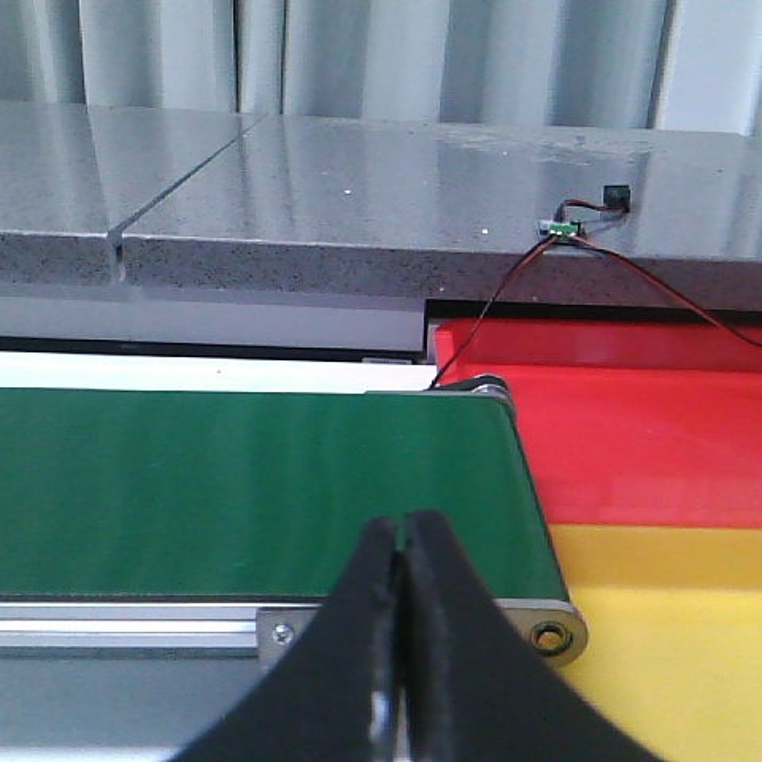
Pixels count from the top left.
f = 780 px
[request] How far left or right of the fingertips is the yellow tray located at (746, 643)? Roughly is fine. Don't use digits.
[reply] Right by one hundred forty-eight millimetres
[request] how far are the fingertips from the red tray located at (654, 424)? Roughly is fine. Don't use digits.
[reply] Four hundred thirty-seven millimetres
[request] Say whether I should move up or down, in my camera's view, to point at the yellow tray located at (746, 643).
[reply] Down
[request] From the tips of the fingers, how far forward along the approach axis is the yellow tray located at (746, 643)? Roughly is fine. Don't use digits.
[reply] One hundred eighty-six millimetres
